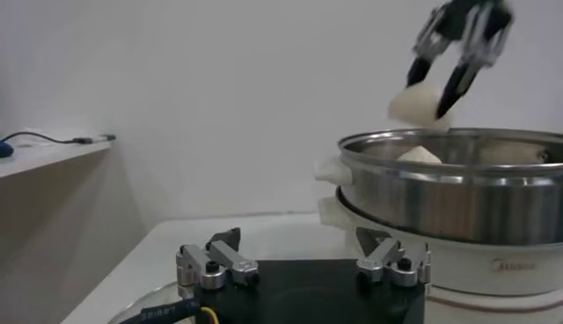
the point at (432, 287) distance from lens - 29.8 centimetres
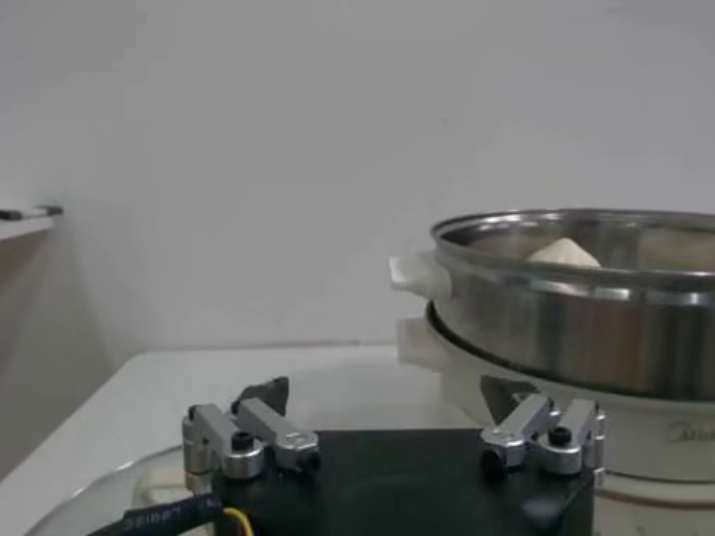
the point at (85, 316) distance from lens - 71.9 centimetres
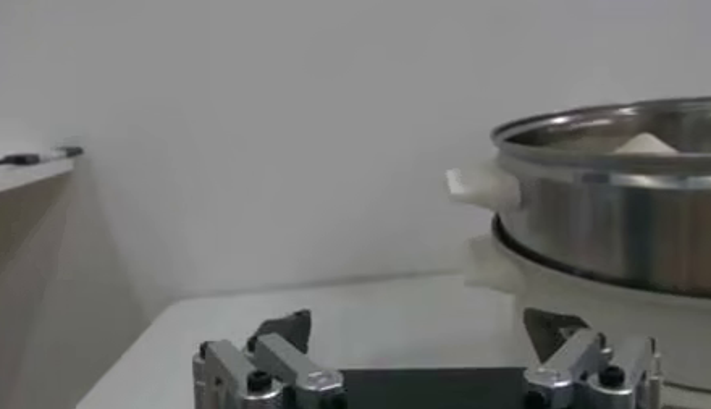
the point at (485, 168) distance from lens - 36.9 centimetres
